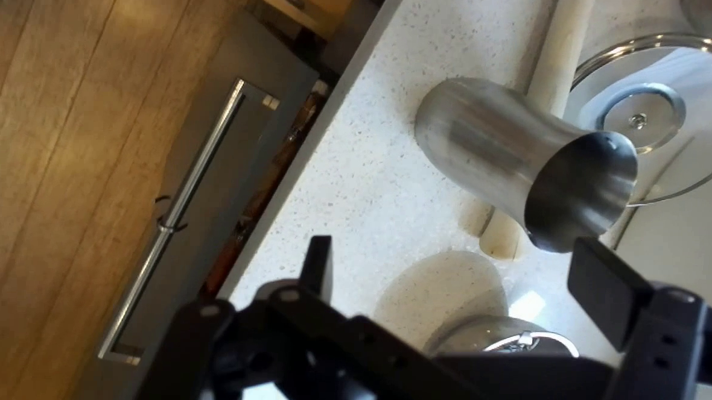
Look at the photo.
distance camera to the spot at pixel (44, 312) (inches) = 52.3
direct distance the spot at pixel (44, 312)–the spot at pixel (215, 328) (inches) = 60.8
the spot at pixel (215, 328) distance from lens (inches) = 3.9
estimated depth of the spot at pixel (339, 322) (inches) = 3.8
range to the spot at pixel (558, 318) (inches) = 22.2
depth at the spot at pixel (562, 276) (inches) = 20.9
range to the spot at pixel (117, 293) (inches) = 54.3
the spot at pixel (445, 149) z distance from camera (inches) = 13.4
